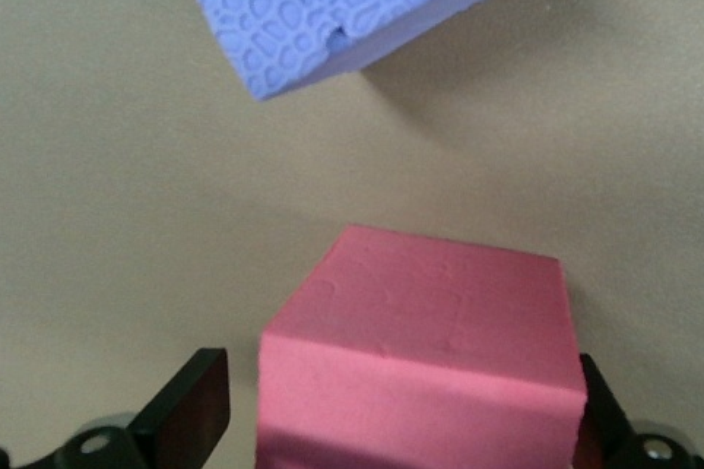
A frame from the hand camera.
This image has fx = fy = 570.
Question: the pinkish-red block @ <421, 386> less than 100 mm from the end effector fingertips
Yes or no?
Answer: yes

